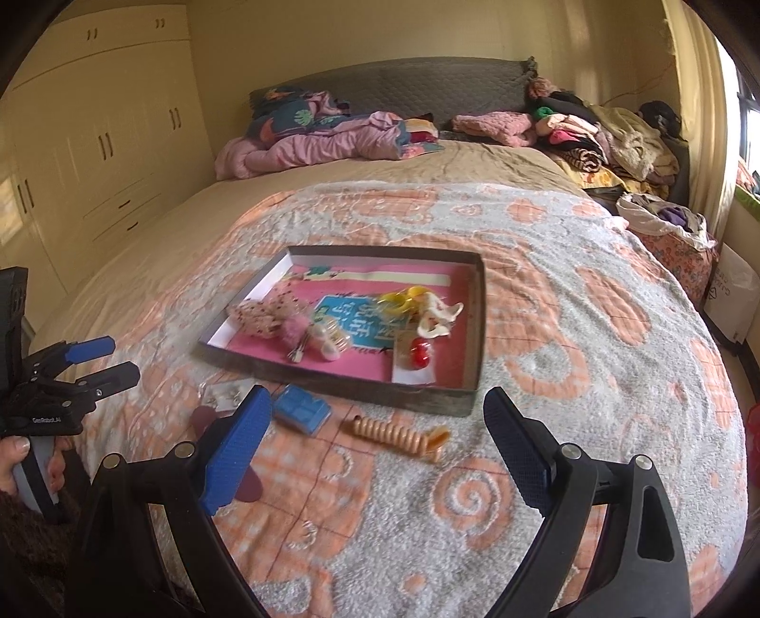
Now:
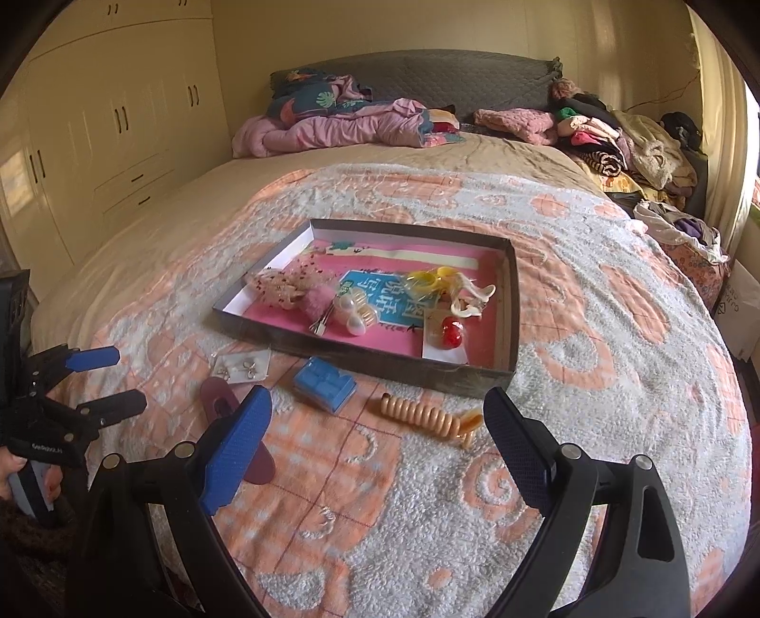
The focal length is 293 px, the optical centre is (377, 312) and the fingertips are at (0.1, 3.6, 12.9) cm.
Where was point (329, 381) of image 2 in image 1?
[304, 407]
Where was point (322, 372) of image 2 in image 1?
[298, 398]
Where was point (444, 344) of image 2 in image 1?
[412, 365]
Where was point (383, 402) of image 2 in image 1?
[355, 423]
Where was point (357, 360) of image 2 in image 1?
[332, 385]
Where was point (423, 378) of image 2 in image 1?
[393, 399]
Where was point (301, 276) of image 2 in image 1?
[279, 305]
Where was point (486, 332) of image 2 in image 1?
[456, 349]
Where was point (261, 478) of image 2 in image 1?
[250, 497]
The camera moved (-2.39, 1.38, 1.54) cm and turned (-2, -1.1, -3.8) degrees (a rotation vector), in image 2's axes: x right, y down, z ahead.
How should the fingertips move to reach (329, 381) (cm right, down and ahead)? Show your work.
Same point in image 1: (304, 407)
Lens distortion: too large to triangulate
Estimated depth ~ 21.9 cm
Right of the camera ~ -3.7 cm
Down from the camera ~ 5.4 cm
Offset = (right, down, depth) - fingertips = (-3.7, 5.4, 21.9) - (0.1, 3.6, 12.9) = (-3.8, 1.8, 9.0) cm
Between the fingers? no
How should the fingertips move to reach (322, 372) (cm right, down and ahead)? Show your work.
Same point in image 1: (298, 398)
Lens distortion: too large to triangulate
Estimated depth ~ 22.5 cm
Right of the camera ~ -4.4 cm
Down from the camera ~ 4.8 cm
Offset = (right, down, depth) - fingertips = (-4.4, 4.8, 22.5) - (0.1, 3.6, 12.9) = (-4.5, 1.2, 9.6) cm
Between the fingers? no
